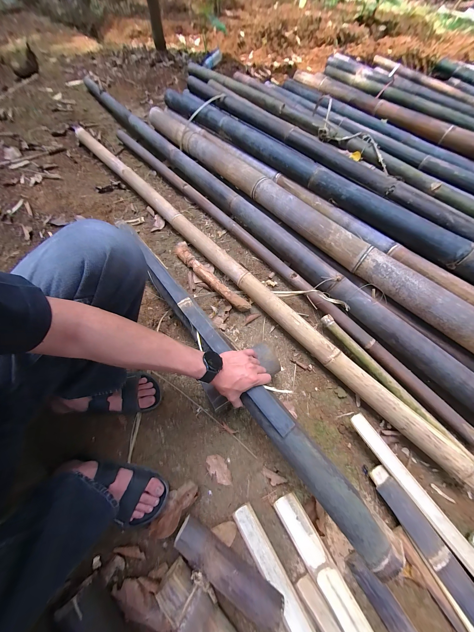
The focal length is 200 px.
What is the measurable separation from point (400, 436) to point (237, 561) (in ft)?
1.622

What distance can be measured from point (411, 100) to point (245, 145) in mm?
1113

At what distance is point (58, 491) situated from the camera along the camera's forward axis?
0.362m

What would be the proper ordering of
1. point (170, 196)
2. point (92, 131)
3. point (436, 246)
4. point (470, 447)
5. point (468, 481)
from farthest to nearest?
point (92, 131) → point (170, 196) → point (436, 246) → point (470, 447) → point (468, 481)

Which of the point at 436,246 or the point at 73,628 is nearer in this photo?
the point at 73,628

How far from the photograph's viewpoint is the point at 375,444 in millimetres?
499

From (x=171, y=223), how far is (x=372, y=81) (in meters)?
1.663

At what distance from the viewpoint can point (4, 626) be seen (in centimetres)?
21.2

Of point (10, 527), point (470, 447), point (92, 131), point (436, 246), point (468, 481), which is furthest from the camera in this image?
point (92, 131)

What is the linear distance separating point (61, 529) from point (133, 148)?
5.285 feet

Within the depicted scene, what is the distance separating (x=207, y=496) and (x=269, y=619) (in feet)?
0.708

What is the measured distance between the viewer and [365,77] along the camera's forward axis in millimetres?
1296

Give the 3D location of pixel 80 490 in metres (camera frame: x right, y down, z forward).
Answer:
(-0.293, 0.327, 0.380)

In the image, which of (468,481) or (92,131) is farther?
(92,131)

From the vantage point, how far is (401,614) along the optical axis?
1.311ft

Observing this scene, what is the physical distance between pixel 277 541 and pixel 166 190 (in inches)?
54.42

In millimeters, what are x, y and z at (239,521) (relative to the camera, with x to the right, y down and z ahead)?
(6, 475, 469)

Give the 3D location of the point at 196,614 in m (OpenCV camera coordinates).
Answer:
(-0.075, 0.553, 0.376)

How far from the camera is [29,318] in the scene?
0.225 m

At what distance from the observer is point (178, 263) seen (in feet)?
2.600

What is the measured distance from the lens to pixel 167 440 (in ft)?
1.784

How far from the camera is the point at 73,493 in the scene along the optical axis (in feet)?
1.211
